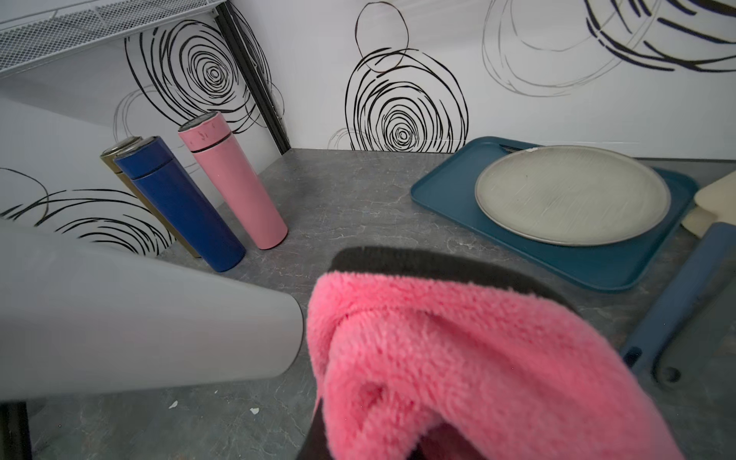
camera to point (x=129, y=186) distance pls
42.7cm
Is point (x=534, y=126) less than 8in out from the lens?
no
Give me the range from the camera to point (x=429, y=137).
58.5cm
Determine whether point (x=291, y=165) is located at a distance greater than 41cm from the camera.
yes
